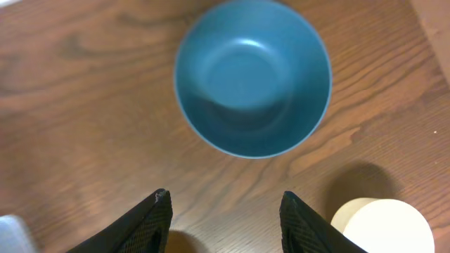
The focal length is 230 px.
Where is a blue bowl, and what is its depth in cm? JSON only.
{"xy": [254, 66], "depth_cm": 30.8}
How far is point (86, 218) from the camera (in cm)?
28.1
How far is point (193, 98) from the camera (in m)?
0.273
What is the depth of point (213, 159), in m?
0.299
